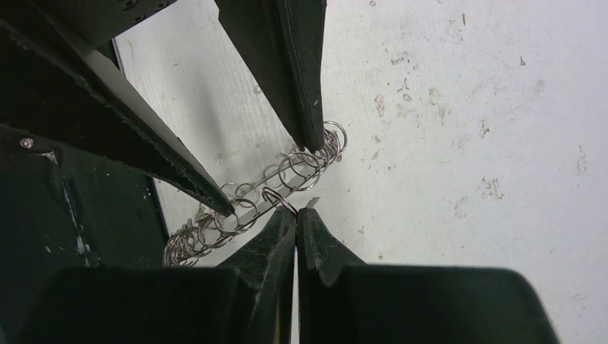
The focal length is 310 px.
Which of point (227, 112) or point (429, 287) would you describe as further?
point (227, 112)

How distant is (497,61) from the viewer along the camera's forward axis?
1.152 ft

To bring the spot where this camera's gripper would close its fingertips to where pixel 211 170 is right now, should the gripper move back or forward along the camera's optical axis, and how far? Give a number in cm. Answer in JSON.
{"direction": "forward", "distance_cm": 13.2}

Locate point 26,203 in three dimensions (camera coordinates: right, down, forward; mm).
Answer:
(-220, 26, 246)

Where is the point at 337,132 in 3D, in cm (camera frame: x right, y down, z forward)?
(3.5, -3.8, 30.8)

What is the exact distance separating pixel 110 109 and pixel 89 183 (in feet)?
0.75

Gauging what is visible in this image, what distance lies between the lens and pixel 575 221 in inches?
15.61

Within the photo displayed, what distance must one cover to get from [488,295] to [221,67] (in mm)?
282

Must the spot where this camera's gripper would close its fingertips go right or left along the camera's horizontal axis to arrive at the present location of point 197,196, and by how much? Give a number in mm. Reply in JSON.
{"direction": "left", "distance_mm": 33}

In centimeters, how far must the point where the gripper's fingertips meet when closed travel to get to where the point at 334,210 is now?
16.8

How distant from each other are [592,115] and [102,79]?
52.8cm

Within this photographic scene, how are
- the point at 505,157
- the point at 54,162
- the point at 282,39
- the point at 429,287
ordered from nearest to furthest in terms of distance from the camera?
the point at 429,287 < the point at 282,39 < the point at 54,162 < the point at 505,157

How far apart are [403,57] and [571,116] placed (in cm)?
24.5

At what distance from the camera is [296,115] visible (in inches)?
4.52

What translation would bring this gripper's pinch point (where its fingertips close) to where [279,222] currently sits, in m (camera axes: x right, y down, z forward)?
(-0.005, 0.000, -0.036)

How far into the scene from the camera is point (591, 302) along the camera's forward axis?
412 millimetres

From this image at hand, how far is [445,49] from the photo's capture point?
13.11 inches

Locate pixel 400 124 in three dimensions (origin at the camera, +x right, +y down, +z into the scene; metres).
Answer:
(0.103, -0.049, 0.325)

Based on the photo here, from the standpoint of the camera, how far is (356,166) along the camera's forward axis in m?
0.32

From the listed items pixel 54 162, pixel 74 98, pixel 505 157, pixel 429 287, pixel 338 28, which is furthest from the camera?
pixel 505 157

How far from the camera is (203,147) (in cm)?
27.8

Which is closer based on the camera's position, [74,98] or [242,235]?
[74,98]

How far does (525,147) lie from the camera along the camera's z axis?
0.37 m

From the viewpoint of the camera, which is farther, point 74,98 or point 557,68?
point 557,68

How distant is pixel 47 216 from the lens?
250 millimetres

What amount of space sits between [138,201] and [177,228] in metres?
0.04

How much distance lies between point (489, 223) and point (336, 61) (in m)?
0.26
